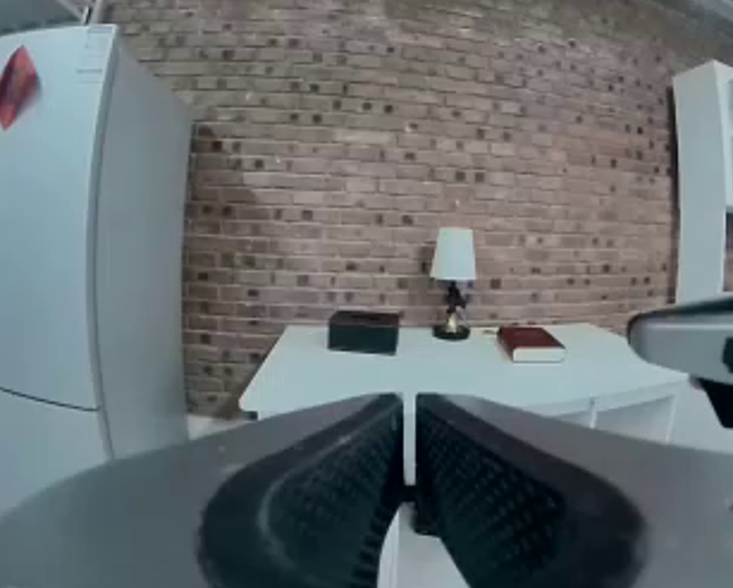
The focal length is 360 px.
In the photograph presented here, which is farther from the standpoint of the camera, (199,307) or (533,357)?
(199,307)

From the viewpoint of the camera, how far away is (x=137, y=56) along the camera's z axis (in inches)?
42.08

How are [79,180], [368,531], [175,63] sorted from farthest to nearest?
[175,63] → [79,180] → [368,531]

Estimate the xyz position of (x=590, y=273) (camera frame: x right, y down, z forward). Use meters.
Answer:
(0.935, -0.053, 1.341)

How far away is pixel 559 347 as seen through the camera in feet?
3.149

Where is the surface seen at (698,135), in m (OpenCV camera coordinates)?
(1.446, -0.620, 1.072)

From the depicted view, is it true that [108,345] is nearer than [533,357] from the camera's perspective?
Yes

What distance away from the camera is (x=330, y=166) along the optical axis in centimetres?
120.1

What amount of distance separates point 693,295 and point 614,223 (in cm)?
50.1

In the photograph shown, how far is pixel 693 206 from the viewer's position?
1.176 m

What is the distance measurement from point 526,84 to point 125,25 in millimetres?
1652

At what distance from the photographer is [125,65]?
63.7 cm

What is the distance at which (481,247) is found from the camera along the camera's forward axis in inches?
50.79

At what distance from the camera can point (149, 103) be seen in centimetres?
78.2

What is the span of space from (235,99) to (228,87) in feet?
0.184

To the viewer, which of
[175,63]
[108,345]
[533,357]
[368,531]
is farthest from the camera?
[175,63]

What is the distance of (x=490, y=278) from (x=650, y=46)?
1.435m

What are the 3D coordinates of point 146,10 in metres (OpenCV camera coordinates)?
(-0.913, -1.055, 1.028)

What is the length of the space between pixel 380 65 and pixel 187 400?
1.456m

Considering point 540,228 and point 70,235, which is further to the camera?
point 540,228

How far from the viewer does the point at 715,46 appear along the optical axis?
3.784 ft

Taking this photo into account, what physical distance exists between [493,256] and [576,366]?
52.6cm

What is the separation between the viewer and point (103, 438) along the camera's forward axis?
0.756m
